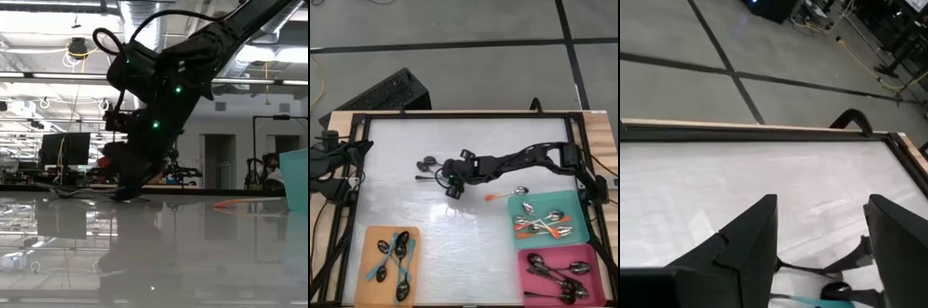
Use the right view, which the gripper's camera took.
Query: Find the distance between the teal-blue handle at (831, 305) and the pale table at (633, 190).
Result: 0.29 m
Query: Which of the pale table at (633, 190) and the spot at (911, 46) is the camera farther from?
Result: the spot at (911, 46)
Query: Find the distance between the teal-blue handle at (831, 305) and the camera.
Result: 0.39 m
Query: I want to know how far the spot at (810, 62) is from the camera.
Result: 3.34 m
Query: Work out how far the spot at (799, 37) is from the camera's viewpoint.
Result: 3.70 m
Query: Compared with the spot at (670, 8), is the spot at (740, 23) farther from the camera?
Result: yes
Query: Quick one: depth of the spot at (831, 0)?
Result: 4.64 m
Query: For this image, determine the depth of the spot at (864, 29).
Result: 5.37 m
